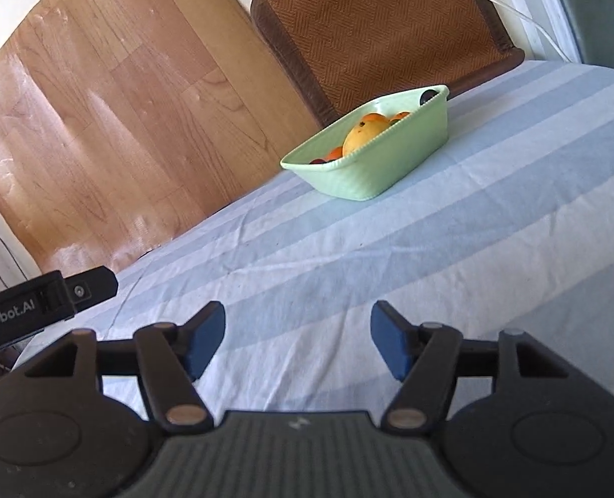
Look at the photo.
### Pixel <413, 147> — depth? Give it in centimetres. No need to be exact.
Around 34 centimetres.

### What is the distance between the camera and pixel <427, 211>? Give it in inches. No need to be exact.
About 11 inches from the camera.

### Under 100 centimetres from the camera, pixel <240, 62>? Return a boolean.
true

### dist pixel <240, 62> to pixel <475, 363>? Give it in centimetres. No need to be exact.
They're about 61 centimetres apart.

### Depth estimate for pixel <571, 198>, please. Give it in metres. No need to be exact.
I'd say 0.20 metres.

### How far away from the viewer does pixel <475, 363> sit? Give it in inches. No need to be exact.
Maybe 3 inches.

